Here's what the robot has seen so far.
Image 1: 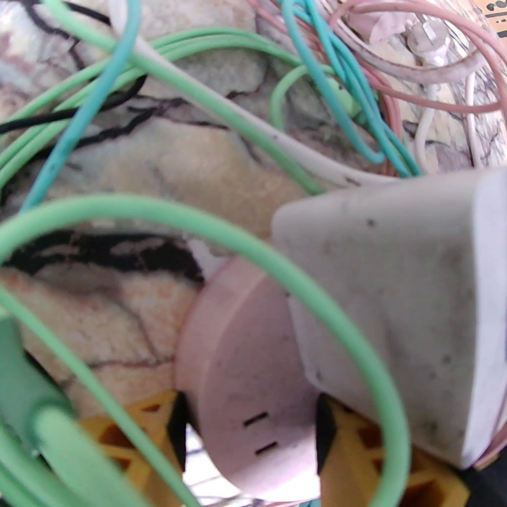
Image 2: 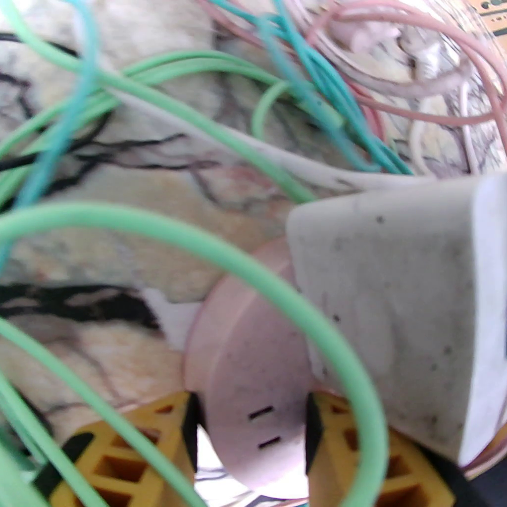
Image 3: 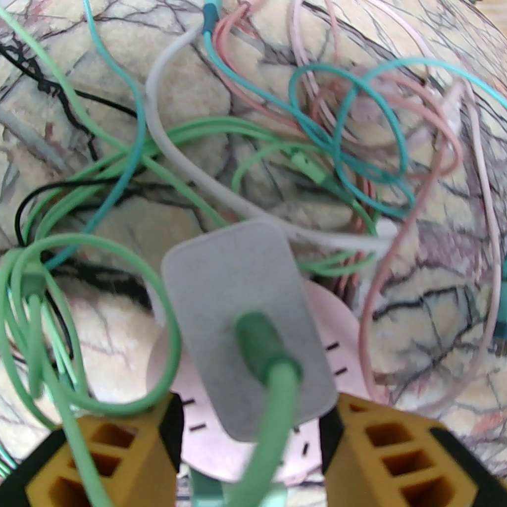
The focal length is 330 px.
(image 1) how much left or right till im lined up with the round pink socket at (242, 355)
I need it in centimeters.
right 0.2 cm

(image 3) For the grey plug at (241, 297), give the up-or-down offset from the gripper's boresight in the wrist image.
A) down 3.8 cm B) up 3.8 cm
B

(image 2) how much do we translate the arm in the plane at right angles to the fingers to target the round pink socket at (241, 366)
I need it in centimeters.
right 0.2 cm, up 1.3 cm

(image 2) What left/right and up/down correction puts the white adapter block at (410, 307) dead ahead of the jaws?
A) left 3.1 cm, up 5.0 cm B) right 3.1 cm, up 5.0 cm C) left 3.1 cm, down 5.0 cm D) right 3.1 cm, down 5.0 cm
B

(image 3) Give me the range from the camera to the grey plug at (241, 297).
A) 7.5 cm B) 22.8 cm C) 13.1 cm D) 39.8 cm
A

